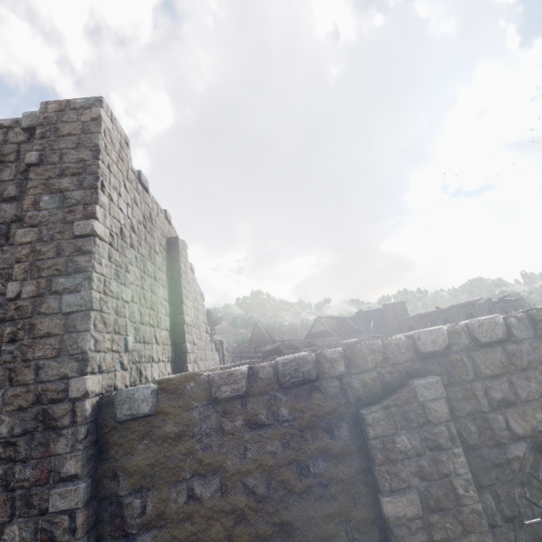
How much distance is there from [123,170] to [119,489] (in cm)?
612

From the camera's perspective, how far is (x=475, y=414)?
4.35 meters

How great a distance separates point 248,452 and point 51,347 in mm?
3434

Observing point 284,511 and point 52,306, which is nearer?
point 284,511

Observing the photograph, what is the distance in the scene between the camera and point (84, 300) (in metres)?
4.39

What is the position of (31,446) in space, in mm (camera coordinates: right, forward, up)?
(-3321, 3762, -2439)

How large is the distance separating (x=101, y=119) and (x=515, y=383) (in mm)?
9144

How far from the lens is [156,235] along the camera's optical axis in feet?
29.4

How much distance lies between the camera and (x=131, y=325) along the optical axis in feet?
20.9

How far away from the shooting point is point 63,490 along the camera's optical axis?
142 inches

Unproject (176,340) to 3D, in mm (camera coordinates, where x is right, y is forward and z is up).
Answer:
(-3177, 9117, -2351)

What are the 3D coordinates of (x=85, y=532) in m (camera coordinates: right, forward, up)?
(-2.44, 3.56, -3.43)

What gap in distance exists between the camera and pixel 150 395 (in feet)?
14.0

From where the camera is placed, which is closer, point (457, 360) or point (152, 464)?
point (152, 464)

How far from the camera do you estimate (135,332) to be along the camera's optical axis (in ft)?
21.3

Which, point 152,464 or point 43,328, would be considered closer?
point 152,464

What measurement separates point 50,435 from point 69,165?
4.65m

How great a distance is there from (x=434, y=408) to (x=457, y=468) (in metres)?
0.79

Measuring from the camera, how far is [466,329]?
4.76 metres

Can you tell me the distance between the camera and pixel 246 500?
3.91m

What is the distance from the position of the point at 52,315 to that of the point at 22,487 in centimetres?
230
